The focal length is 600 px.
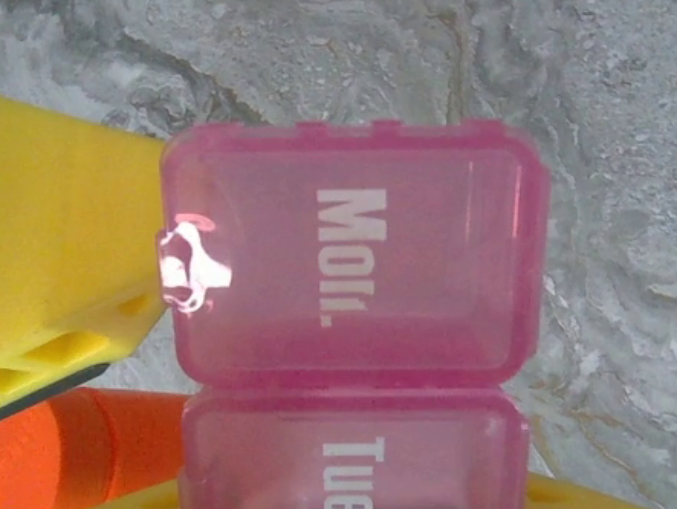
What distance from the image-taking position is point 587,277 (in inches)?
8.48

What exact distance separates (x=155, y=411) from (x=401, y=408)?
0.167 metres

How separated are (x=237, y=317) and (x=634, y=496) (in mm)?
183

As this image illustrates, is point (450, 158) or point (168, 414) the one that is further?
point (168, 414)

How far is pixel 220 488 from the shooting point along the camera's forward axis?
6.6 centimetres

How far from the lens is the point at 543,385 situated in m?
0.214

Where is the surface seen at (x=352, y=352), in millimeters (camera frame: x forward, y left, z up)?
(63, -1, -10)

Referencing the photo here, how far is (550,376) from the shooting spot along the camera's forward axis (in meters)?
0.214

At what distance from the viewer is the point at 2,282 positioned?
0.245 ft

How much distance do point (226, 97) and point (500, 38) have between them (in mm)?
154

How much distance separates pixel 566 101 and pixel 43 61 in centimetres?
38.5

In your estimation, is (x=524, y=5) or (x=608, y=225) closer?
(x=608, y=225)

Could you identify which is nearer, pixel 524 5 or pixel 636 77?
pixel 636 77

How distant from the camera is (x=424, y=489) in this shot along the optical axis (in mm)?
64

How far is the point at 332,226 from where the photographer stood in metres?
0.060

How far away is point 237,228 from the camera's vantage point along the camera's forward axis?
0.199 feet

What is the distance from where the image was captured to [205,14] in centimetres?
36.2

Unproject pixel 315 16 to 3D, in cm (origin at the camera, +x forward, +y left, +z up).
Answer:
(31.6, 1.2, 12.5)

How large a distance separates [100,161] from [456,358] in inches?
2.09

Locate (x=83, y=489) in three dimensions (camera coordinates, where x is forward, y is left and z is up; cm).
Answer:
(18.1, 7.8, -7.2)

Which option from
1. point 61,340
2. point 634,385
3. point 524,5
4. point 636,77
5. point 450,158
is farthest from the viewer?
point 524,5

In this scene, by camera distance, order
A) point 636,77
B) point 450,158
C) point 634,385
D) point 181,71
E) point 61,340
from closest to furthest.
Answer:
point 450,158, point 61,340, point 634,385, point 636,77, point 181,71

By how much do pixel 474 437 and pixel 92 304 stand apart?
50 millimetres
